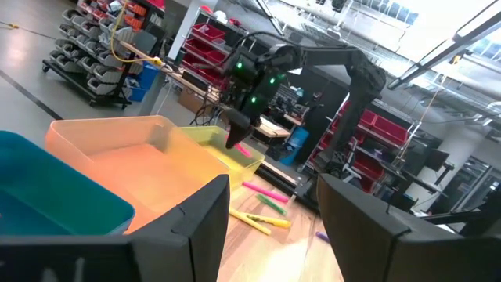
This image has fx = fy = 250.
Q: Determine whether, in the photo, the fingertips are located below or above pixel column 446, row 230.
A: above
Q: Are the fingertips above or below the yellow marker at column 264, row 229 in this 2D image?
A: above
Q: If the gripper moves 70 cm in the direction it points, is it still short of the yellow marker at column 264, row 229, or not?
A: no
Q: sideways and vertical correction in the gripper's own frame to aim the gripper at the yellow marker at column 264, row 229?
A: right by 1.3 cm, down by 27.6 cm
